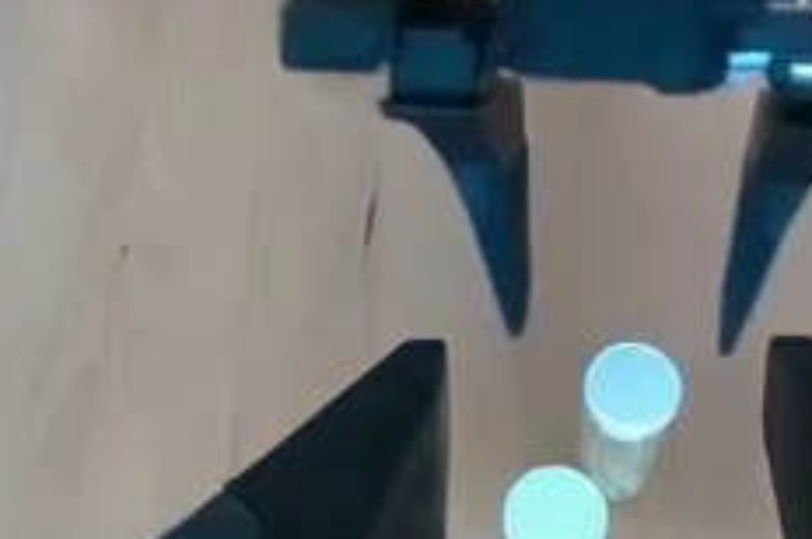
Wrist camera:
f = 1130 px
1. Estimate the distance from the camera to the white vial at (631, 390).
Measured from the camera, the white vial at (631, 390) is 12.4 inches away.
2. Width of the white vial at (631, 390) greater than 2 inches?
No
